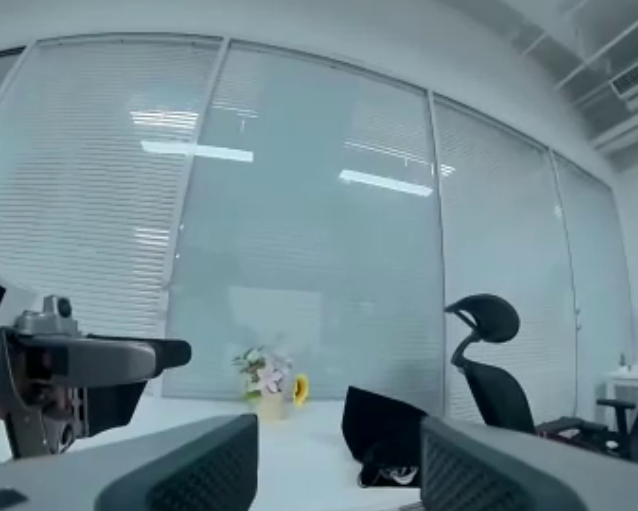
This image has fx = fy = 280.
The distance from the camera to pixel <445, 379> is 105.5 cm.
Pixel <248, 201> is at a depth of 106.6 cm.
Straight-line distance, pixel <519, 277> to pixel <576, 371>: 79.7 cm.
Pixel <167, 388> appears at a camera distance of 82.8 cm.
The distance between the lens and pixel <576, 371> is 129.1 cm.
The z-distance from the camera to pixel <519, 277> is 132.0 cm.
